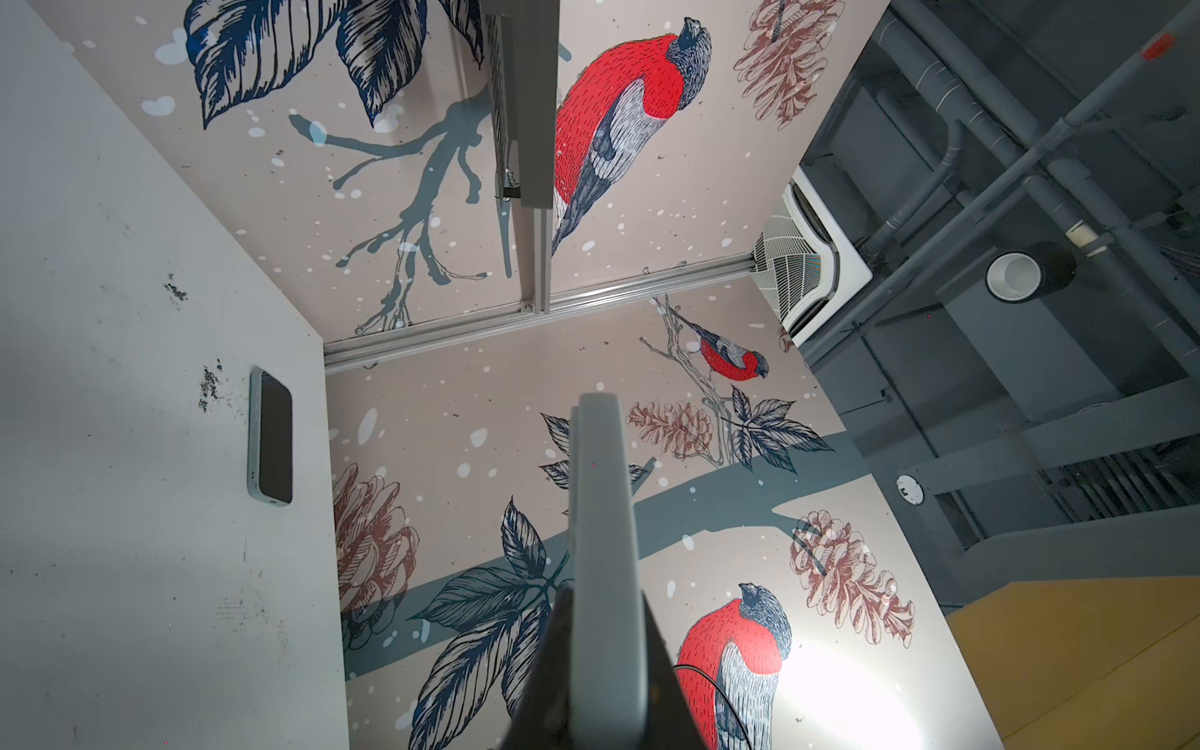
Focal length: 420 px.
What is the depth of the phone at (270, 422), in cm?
49.6
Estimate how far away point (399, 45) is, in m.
0.455
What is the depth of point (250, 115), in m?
0.459
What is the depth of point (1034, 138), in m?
1.398
